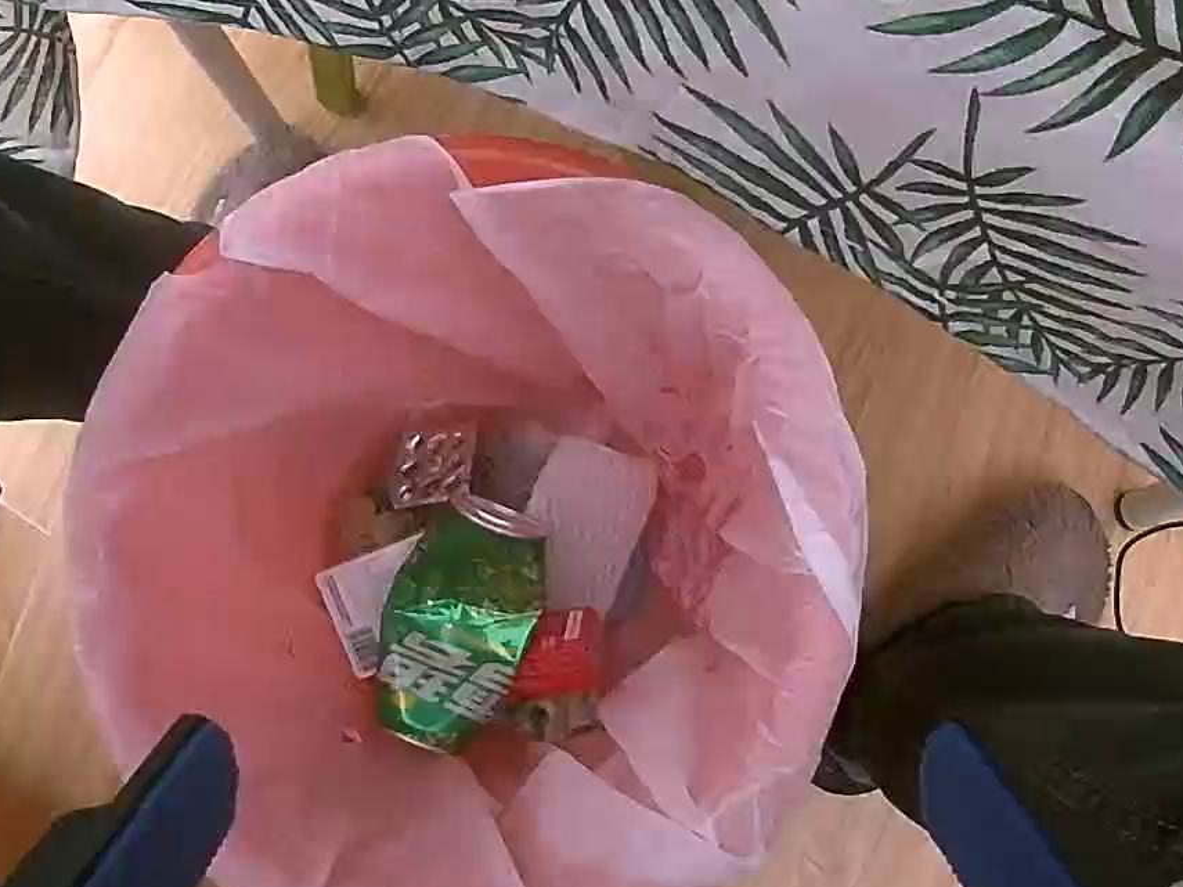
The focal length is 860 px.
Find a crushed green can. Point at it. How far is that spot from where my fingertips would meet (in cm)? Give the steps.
Where the fingertips would meet: at (576, 723), depth: about 12.9 cm
Crushed green can: at (462, 608), depth: about 46.5 cm
Ahead = object depth - fingertip depth = 46.5 - 12.9 = 33.6 cm
Right of the fingertips: about -6.0 cm
Down from the fingertips: about 2.9 cm
Straight-line distance = sqrt(ahead^2 + right^2 + down^2) = sqrt(33.6^2 + (-6.0)^2 + 2.9^2) = 34.3 cm
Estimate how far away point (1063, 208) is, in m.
0.187
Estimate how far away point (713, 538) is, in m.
0.431
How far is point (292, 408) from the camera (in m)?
0.391
